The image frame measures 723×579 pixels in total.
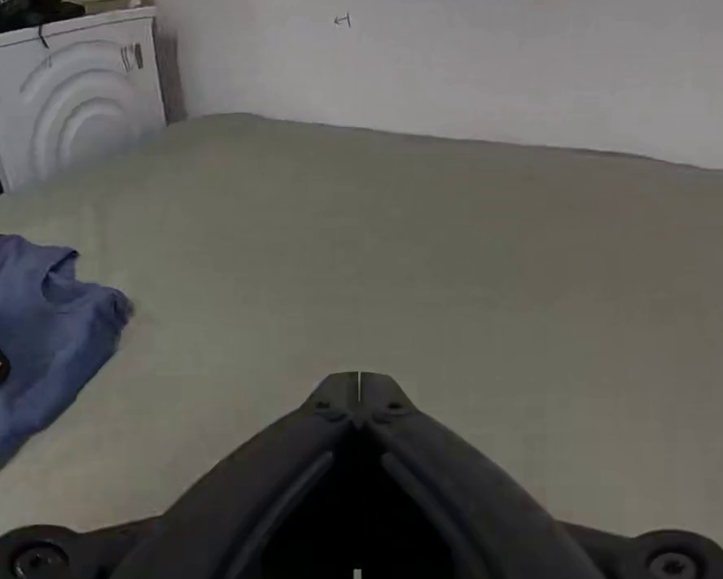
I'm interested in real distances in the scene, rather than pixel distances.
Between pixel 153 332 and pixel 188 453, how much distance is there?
16.4 centimetres

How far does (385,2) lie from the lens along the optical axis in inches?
36.81

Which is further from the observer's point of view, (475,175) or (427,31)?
(427,31)

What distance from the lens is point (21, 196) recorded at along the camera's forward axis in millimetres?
771

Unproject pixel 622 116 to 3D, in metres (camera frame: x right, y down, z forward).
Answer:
(0.571, -0.345, 0.847)

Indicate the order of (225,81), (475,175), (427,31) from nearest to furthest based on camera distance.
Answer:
(475,175), (427,31), (225,81)

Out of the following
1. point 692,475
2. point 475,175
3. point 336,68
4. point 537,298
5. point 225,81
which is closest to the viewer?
point 692,475

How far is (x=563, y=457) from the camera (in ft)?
1.05

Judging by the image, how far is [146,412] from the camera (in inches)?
14.73

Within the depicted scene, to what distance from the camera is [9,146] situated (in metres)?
0.86

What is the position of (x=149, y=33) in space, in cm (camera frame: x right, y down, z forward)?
(-64.5, -72.4, 112.7)

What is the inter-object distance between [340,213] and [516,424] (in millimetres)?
422

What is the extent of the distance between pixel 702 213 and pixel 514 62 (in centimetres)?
52.8

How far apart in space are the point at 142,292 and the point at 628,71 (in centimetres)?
98.1

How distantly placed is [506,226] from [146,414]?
19.68 inches

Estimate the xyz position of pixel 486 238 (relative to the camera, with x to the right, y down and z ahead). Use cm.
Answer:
(16.5, -6.4, 59.6)

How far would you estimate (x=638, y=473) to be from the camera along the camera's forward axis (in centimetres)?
29.4

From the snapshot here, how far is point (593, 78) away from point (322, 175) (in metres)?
0.62

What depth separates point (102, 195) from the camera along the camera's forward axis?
0.76 meters

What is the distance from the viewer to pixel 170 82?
1.38m

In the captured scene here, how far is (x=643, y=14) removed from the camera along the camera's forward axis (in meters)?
0.71

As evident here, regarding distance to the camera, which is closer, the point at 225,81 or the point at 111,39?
the point at 111,39

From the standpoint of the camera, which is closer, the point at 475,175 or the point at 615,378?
the point at 615,378
